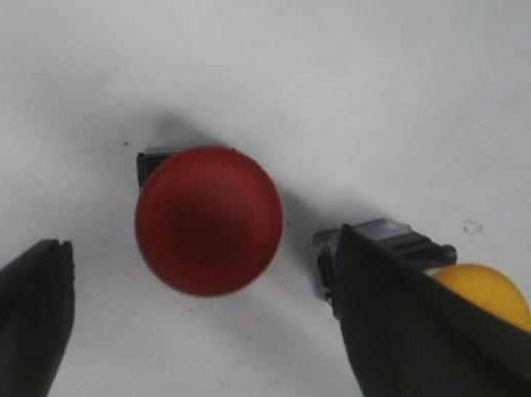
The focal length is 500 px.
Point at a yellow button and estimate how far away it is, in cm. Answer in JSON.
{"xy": [490, 295], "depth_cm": 13.8}
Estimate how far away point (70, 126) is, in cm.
19.5
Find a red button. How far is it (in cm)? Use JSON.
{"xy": [207, 218], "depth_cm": 12.7}
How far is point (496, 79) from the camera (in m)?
0.217
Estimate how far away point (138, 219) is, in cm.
12.8
